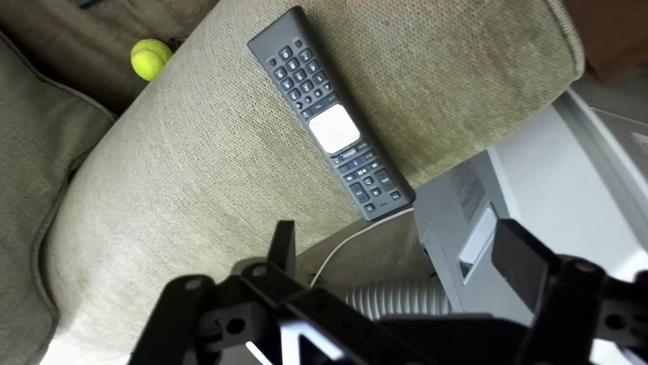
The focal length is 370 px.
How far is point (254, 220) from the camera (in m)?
0.39
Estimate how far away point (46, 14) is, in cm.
53.8
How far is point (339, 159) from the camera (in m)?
0.31
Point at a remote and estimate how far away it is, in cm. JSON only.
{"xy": [286, 48], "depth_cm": 28.1}
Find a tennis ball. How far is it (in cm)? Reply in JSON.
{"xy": [152, 53], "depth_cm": 54.2}
